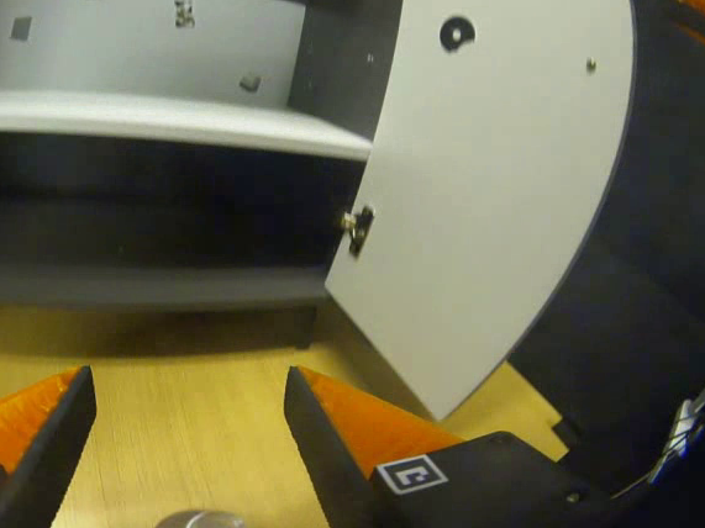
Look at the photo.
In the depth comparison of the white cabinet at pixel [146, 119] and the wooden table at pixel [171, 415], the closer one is the white cabinet.
